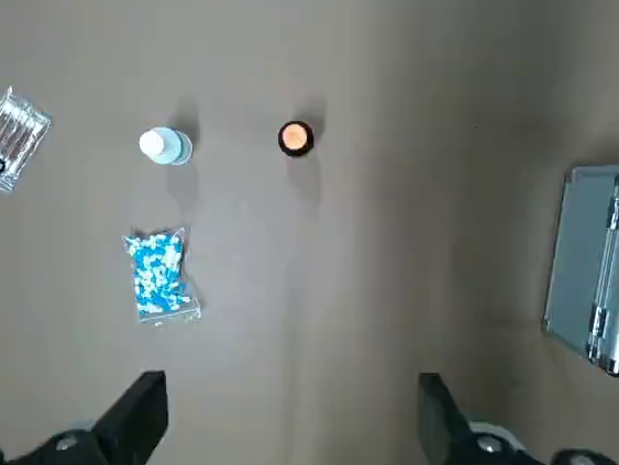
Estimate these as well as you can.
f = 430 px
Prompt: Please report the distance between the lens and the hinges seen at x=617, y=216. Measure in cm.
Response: 49.2 centimetres

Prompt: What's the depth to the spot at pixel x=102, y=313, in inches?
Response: 25.4 inches

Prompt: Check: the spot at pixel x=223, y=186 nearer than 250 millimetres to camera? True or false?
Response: false

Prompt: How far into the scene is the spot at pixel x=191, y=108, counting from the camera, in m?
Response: 0.602 metres

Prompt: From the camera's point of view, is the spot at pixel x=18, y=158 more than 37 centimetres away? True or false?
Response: true

